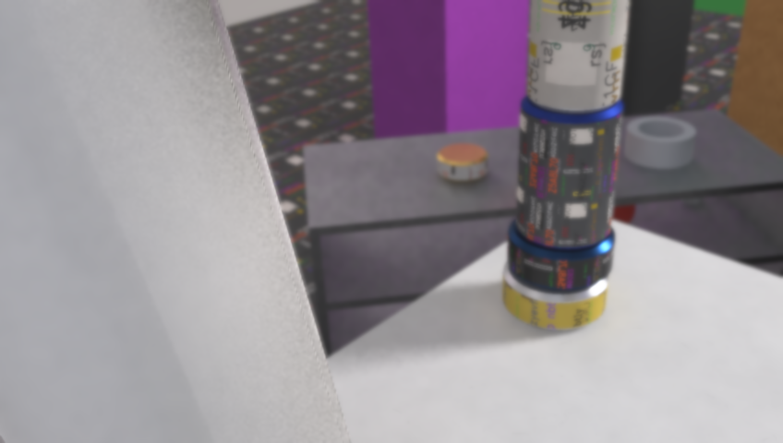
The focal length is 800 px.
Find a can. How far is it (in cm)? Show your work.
Location: (567, 174)
Opposite edges: (518, 170), (616, 175)
Size in pixels = sqrt((616 - 518)^2 + (175 - 170)^2) = 98 px
True size ≈ 7.1 cm
Distance from the camera = focal length * true size / size in pixels = 800 * 7.1 / 98 = 58.0 cm
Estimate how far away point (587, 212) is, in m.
0.59
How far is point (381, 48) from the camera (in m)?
2.93
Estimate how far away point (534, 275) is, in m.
0.62
